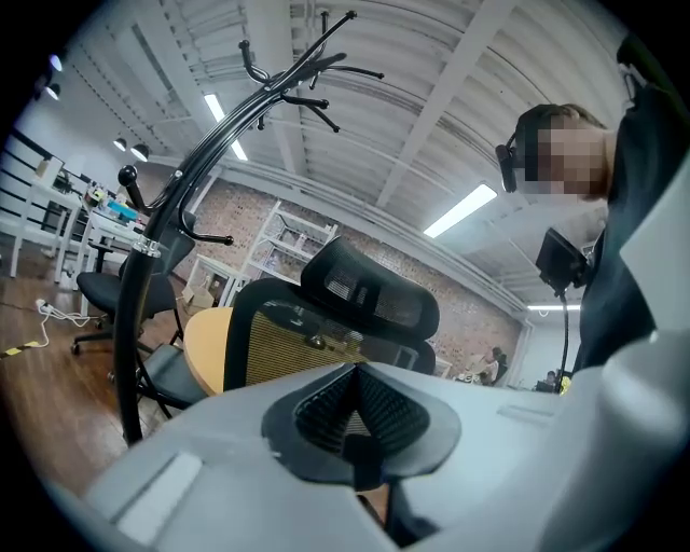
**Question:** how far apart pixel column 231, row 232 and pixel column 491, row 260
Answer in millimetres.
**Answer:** ~5195 mm

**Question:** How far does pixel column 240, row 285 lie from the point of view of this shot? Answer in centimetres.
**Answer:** Its depth is about 226.4 cm.

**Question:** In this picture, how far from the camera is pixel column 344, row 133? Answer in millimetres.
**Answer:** Somewhere near 1724 mm.

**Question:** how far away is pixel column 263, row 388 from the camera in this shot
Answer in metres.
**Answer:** The depth is 0.070 m.

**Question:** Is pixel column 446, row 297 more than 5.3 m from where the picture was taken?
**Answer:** no

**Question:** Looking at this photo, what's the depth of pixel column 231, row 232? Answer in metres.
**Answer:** Maybe 2.787 m.

